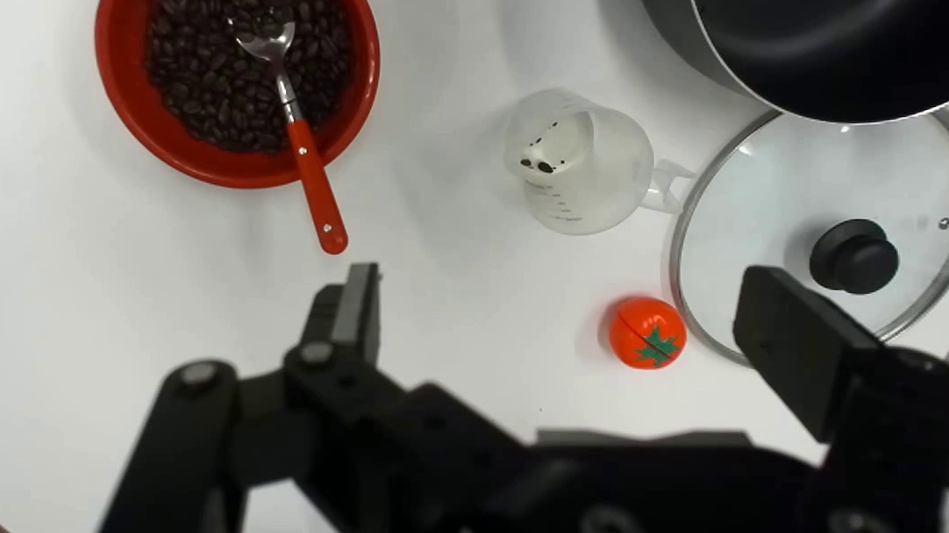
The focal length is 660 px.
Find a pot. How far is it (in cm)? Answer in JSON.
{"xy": [659, 7], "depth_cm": 40.2}
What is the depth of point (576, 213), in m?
0.44
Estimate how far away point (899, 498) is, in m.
0.08
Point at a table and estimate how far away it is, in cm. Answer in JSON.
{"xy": [475, 327], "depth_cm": 54.3}
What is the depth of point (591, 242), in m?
0.52
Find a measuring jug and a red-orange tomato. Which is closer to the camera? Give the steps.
Measuring jug: at (575, 176), depth ~ 44.3 cm
Red-orange tomato: at (648, 335), depth ~ 51.2 cm
Depths: 44.3 < 51.2
Answer: measuring jug
